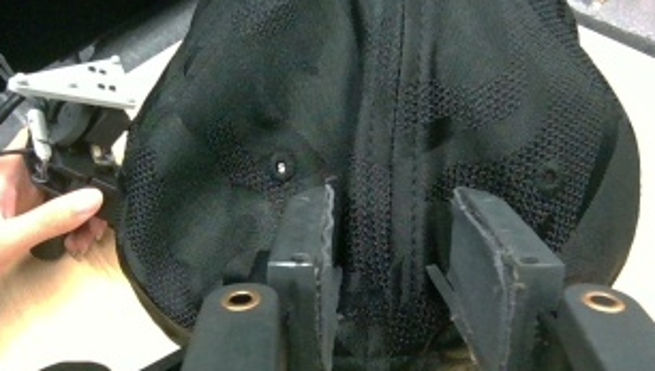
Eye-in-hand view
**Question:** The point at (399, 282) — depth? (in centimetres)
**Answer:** 9.6 cm.

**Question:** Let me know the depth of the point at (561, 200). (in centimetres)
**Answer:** 11.3 cm.

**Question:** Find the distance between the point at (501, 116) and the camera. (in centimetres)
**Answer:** 11.7 cm.

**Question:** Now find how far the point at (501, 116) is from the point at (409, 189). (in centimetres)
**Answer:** 3.8 cm.

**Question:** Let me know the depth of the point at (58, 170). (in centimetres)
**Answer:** 31.4 cm.

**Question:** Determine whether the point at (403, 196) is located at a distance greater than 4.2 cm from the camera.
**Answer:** Yes.

